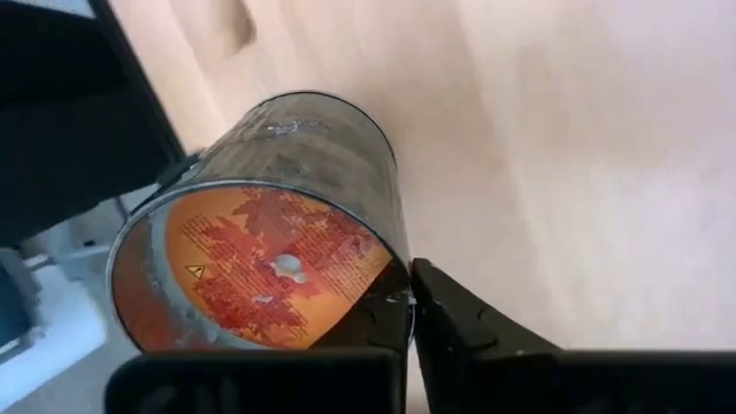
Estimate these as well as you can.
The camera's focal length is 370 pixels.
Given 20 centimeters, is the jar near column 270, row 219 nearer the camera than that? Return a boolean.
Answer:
true
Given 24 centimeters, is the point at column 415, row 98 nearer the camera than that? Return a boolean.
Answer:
true
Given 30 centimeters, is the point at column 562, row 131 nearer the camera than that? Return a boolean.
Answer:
true
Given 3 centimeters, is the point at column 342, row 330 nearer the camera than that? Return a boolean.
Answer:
false
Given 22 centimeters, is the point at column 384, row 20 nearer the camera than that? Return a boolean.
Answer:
true
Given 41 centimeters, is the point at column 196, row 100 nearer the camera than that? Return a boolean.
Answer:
true
